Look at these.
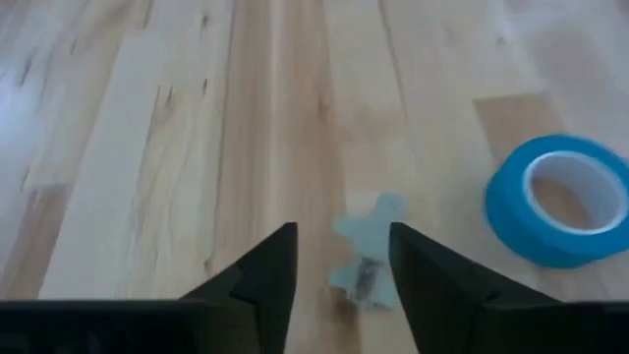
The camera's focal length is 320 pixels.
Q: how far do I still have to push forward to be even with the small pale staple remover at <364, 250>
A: Close to 4.3 cm.
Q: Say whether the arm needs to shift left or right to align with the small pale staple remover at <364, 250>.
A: Hmm, right.
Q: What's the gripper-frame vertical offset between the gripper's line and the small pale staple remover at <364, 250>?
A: I'd say 3.3 cm down.
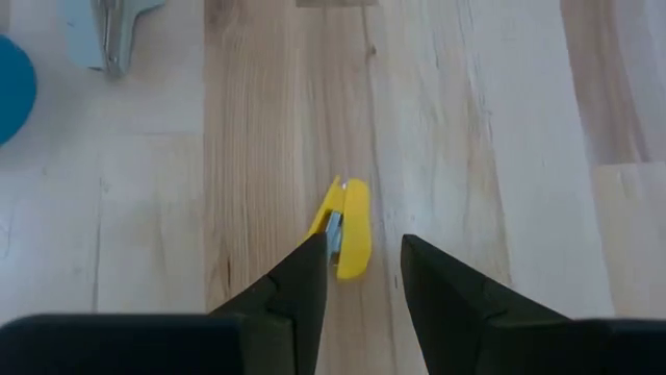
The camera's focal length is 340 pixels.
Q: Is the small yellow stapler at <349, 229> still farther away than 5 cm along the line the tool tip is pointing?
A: no
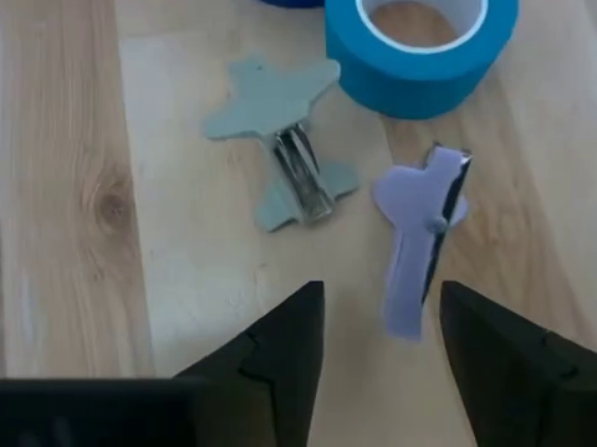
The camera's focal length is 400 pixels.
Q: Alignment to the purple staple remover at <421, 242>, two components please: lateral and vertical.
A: Jog 0.8 cm to the right and 1.7 cm up.
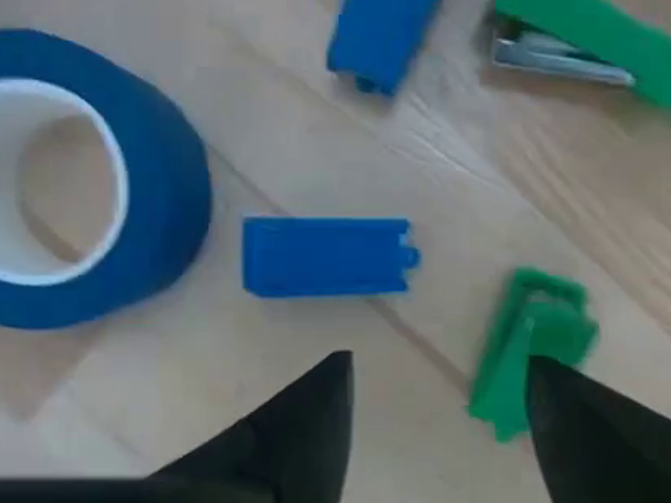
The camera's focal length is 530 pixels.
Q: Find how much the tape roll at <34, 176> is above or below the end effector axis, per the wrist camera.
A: 3.4 cm up in the wrist view.
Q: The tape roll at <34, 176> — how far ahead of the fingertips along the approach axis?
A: About 3.9 cm.
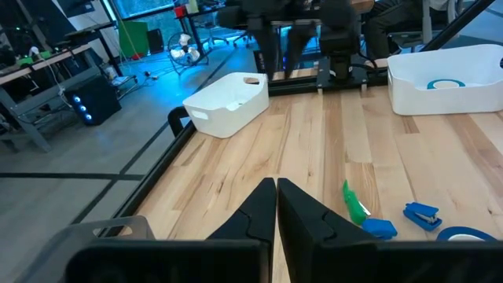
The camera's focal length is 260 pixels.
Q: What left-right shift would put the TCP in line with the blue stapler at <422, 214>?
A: Close to 19.4 cm to the right.
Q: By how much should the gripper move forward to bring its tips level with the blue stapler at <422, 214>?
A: The blue stapler at <422, 214>: 16.2 cm.
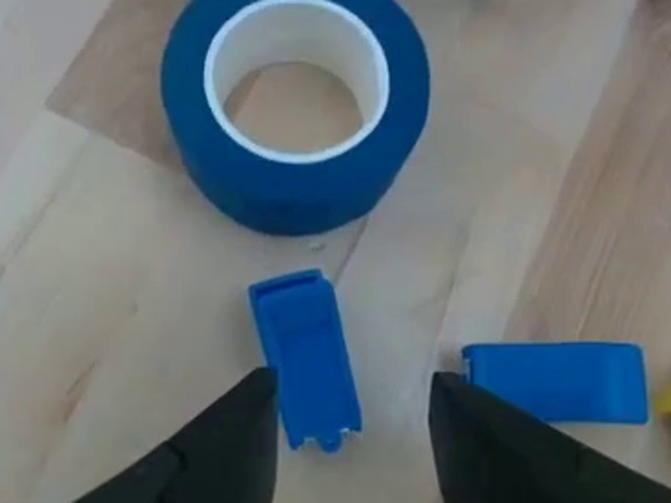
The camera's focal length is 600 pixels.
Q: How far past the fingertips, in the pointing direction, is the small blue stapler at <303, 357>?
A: 1.7 cm.
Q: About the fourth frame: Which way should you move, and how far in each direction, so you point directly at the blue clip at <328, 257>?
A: 2.4 cm to the left and 2.0 cm up, then it's aligned.
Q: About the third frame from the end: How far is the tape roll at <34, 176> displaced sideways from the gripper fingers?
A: It's 10.1 cm to the left.
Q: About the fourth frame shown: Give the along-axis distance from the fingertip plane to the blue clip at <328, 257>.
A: 1.4 cm along the approach axis.
